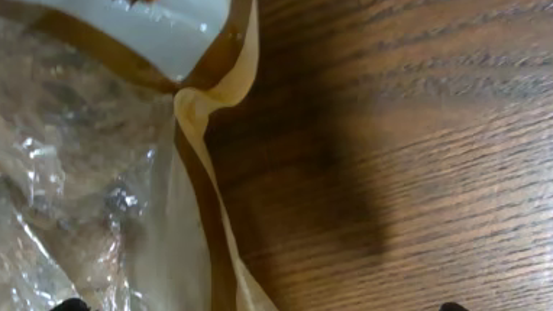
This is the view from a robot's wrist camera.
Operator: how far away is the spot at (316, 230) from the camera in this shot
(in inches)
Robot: 5 inches
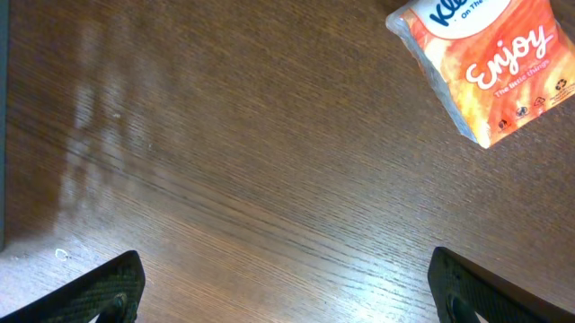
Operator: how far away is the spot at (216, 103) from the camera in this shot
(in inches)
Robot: 7 inches
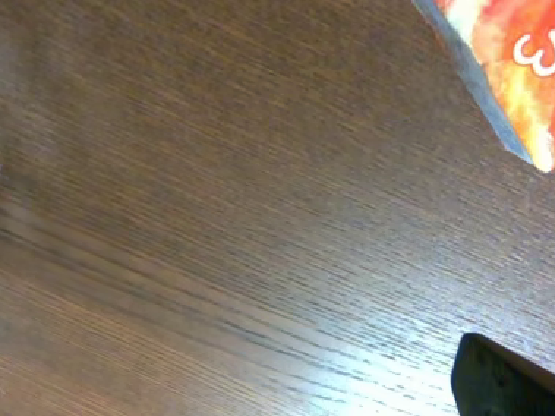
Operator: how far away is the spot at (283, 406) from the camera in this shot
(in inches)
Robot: 9 inches
